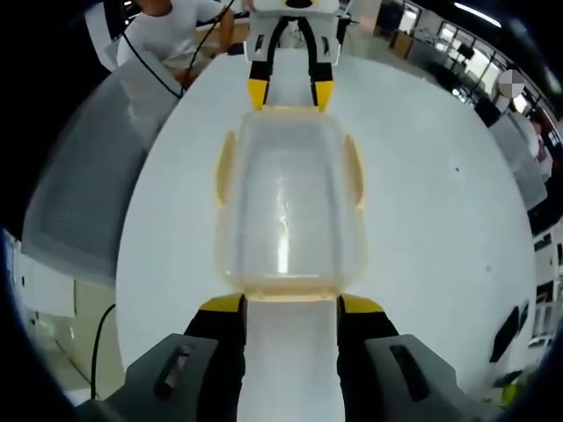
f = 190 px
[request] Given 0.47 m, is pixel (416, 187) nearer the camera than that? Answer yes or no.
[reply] Yes
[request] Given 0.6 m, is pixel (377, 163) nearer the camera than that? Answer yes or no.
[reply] Yes
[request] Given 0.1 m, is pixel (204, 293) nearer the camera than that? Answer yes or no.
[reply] No
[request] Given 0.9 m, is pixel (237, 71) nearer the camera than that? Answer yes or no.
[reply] Yes
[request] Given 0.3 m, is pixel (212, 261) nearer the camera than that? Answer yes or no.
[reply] Yes
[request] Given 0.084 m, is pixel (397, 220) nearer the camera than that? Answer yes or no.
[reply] No
